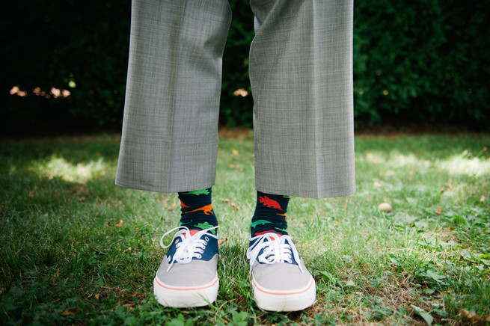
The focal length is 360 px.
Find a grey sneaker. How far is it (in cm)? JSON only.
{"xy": [188, 269], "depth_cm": 60.6}
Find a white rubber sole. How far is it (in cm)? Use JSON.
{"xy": [185, 294], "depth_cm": 56.4}
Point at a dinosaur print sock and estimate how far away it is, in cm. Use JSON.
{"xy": [197, 210], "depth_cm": 71.5}
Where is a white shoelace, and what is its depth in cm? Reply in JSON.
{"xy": [187, 244], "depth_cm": 66.1}
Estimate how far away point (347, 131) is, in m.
0.623
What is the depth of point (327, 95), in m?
0.619
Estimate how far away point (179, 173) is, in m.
0.643
